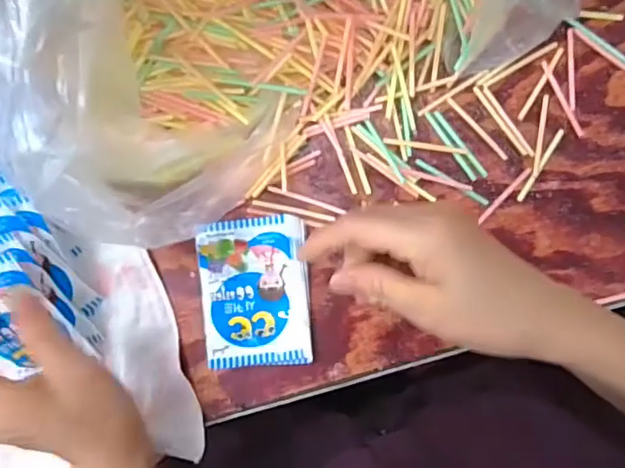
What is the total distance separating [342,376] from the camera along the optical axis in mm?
397

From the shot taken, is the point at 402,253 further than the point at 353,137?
No

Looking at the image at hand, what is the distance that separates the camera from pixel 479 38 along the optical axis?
389 millimetres

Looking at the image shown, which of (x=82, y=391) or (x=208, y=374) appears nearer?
(x=82, y=391)

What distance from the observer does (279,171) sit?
15.73 inches

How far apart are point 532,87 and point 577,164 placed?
0.067 m

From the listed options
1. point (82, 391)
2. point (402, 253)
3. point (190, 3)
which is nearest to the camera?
point (402, 253)

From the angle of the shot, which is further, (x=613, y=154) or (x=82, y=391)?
(x=613, y=154)

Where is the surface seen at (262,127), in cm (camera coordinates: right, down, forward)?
(-3.7, -7.9, 39.9)

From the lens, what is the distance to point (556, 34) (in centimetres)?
40.5

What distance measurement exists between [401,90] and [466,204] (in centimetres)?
9.8

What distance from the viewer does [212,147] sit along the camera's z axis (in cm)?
39.9

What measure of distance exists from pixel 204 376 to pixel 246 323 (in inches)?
2.08

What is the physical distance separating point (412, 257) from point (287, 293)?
143 millimetres

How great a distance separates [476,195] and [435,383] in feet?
0.501

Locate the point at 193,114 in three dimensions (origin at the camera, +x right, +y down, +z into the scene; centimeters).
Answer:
(-8.7, -8.8, 39.8)

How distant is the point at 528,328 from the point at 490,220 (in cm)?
14.8

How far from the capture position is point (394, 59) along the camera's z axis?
0.398m

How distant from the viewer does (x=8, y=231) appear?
362mm

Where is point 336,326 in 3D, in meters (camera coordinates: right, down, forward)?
(0.018, 0.069, 0.398)

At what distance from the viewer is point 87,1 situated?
314 millimetres

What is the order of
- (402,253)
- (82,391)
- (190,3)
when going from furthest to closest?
(190,3) > (82,391) > (402,253)

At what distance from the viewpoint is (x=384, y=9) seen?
15.60 inches
